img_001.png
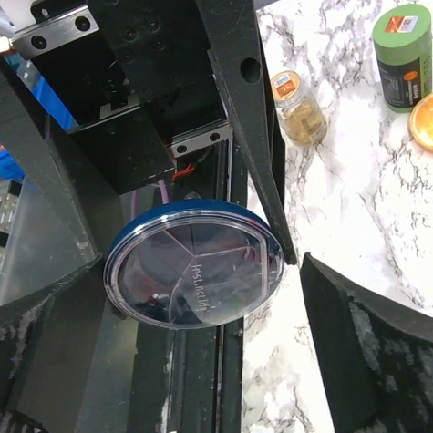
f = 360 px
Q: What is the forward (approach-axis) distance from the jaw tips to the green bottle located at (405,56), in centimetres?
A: I'd say 25.0cm.
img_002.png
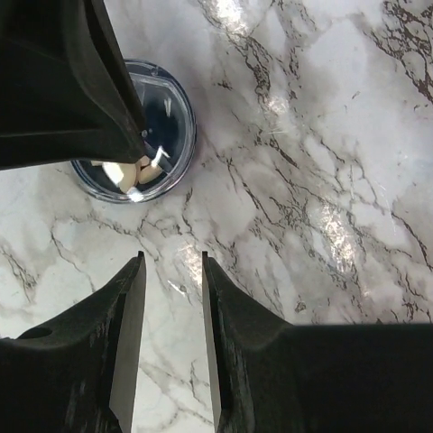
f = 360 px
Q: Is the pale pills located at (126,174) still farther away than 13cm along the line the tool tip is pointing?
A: No
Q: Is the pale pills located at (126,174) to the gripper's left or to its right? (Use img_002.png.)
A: The pale pills located at (126,174)? left.
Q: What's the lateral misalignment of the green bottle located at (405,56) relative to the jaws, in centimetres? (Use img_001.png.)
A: It's 18.5cm to the right.
